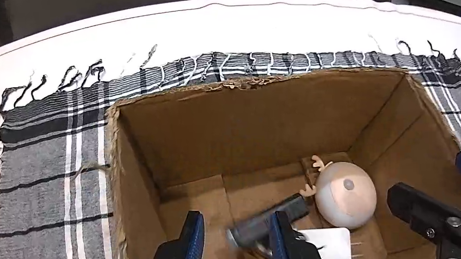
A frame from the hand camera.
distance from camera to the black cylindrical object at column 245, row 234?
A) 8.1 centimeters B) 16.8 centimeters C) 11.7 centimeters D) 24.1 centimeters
D
